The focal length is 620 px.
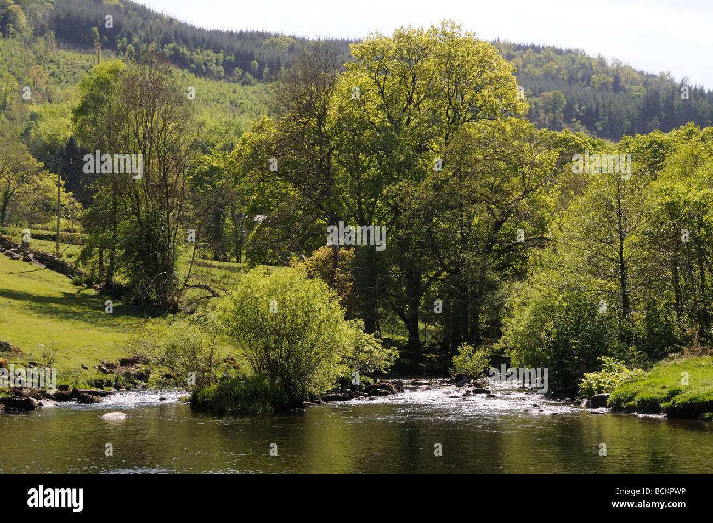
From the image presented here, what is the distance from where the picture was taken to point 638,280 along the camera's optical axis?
124ft

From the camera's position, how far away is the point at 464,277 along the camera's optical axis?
168ft

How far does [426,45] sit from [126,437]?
45601 millimetres

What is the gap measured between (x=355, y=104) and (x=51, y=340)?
32.9m

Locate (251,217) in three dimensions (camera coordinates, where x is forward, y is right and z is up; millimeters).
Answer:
(62250, -10462, 4371)

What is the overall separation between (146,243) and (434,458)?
42456mm

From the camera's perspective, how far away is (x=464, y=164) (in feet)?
175

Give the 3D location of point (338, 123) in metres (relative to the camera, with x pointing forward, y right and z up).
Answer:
(54.75, -1.61, 12.06)

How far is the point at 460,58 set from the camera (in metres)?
56.7

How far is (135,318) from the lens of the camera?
5081 cm

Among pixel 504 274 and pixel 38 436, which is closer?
pixel 38 436

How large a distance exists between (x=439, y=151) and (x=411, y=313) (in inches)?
594

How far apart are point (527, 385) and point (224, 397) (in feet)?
70.3

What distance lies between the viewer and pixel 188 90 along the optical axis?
2255 inches

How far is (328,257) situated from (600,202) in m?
18.4

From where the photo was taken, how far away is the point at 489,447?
67.5 feet

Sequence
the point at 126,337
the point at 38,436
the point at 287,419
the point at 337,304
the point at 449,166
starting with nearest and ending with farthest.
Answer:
the point at 38,436 < the point at 287,419 < the point at 337,304 < the point at 126,337 < the point at 449,166

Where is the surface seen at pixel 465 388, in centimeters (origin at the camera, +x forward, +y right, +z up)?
(4000, 697, -814)

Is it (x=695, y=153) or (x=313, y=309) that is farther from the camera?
(x=695, y=153)

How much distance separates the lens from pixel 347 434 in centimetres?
2308

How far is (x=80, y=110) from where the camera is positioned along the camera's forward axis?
78.3 m
